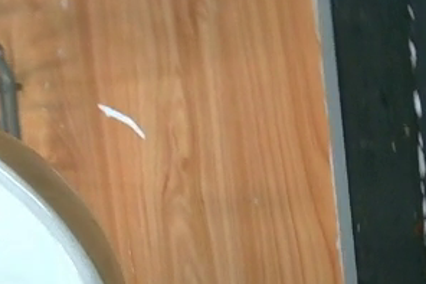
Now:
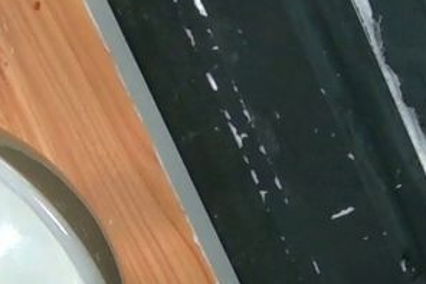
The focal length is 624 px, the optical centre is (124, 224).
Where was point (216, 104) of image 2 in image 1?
[409, 125]
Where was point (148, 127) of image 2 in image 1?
[331, 124]
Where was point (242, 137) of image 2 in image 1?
out of view
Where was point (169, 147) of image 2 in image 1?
[345, 150]
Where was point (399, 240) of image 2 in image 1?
out of view
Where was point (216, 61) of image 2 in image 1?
out of view
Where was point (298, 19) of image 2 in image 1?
out of view
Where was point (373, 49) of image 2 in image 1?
out of view
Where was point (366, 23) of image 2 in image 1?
out of view
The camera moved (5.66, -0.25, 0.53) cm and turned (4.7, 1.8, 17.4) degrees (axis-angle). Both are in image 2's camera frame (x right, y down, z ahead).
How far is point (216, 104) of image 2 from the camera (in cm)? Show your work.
Match in image 1: (409, 125)
Lens distortion: small
Without the rotation = (409, 125) rotated by (-4.7, -1.8, -17.4) degrees = (348, 102)
Disparity in x = 348 - 216 = 132 px
Pixels from centre = 348 - 124 = 224 px
Depth = (focal length * move right - pixels from centre * move ahead) / disparity = (624 * 5.66 - 224 * 0.53) / 132 = (3531.84 - 118.72) / 132 = 3413.12 / 132 = 25.9 cm
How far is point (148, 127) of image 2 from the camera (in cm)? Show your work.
Match in image 1: (331, 124)
Lens distortion: small
Without the rotation = (331, 124) rotated by (-4.7, -1.8, -17.4) degrees = (276, 123)
Disparity in x = 276 - 148 = 128 px
Pixels from centre = 276 - 124 = 152 px
Depth = (focal length * move right - pixels from centre * move ahead) / disparity = (624 * 5.66 - 152 * 0.53) / 128 = (3531.84 - 80.56) / 128 = 3451.28 / 128 = 27.0 cm
